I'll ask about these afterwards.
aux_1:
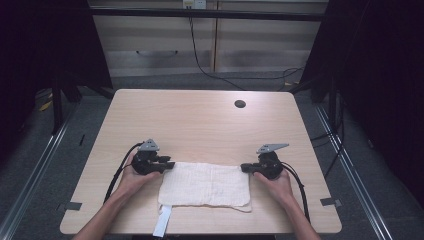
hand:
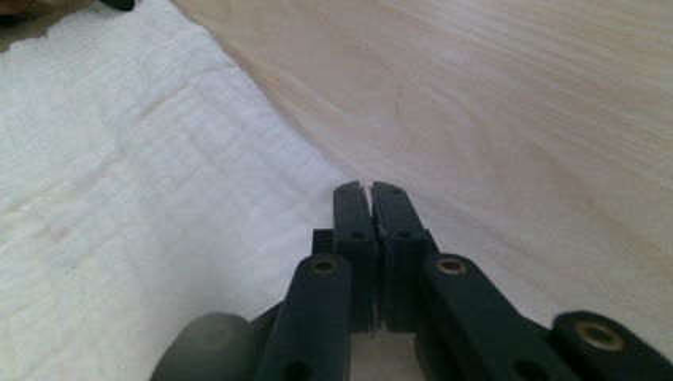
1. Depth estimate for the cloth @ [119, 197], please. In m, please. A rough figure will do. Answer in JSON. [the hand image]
{"value_m": 0.14}
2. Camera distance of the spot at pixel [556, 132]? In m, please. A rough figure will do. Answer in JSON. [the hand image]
{"value_m": 0.12}
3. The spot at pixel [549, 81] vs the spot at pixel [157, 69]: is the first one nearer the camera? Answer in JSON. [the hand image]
{"value": true}
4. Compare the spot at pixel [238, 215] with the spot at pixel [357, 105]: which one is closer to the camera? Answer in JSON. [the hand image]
{"value": "spot at pixel [238, 215]"}
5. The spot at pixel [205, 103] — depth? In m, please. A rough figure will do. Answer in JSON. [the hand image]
{"value_m": 0.16}
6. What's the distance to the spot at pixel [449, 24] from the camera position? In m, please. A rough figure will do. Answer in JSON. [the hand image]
{"value_m": 0.15}
